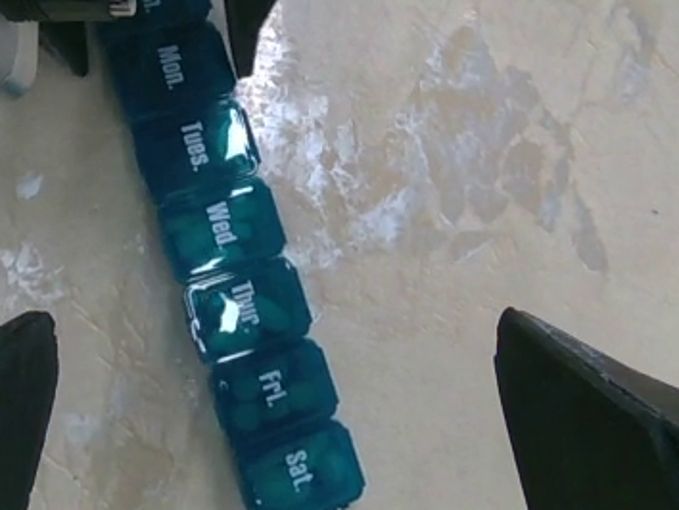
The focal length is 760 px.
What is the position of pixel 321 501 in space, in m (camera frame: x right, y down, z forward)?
(-0.006, 0.081, 0.251)

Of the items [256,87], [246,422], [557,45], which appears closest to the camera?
[246,422]

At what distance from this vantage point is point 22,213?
0.830ft

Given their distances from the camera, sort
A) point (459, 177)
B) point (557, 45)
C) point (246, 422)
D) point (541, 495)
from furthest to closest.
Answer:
1. point (557, 45)
2. point (459, 177)
3. point (246, 422)
4. point (541, 495)

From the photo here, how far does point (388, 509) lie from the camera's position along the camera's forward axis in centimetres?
28.2

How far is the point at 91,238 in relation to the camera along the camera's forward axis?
10.21 inches

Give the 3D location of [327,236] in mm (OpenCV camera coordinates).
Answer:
(-5, -7, 286)

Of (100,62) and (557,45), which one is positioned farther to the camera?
(557,45)

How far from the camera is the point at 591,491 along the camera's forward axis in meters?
0.108

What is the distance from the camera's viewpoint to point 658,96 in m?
0.339

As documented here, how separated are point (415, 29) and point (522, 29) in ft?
0.161

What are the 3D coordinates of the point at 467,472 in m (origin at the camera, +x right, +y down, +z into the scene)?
(0.048, 0.083, 0.293)

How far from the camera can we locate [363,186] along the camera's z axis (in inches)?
11.52

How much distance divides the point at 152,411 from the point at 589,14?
0.809ft

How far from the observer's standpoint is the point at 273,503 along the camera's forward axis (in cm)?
24.7

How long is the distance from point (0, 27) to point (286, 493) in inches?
7.37

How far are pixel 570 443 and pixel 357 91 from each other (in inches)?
8.06

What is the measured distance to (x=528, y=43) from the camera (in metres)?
0.322

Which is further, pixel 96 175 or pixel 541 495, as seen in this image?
pixel 96 175

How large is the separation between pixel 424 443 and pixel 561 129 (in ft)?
0.465

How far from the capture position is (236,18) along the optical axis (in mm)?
215

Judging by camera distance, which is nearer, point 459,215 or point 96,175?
point 96,175

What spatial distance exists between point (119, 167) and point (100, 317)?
0.176 feet
